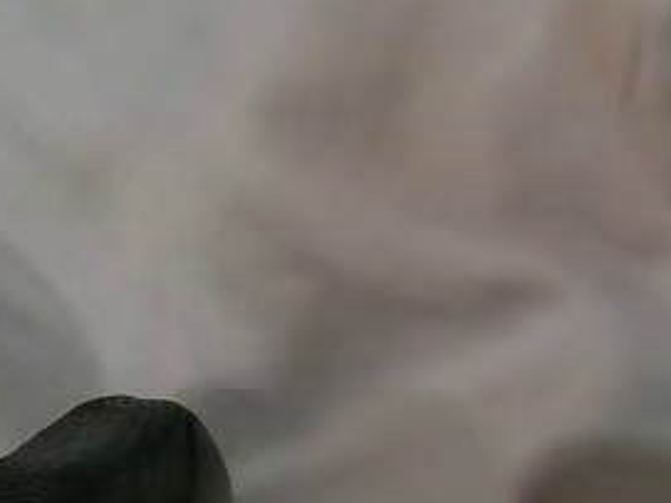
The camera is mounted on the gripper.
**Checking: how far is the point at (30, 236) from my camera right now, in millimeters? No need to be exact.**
110 mm

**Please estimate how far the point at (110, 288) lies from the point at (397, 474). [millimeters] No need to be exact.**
36 mm

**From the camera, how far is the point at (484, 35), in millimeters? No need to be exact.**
110 mm

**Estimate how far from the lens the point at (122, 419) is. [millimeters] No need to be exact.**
92 mm

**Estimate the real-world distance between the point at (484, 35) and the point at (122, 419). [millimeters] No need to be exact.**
55 mm

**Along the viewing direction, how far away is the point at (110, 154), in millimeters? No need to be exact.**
106 mm

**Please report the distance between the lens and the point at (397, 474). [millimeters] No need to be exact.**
104 mm

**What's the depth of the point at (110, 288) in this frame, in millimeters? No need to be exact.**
110 mm

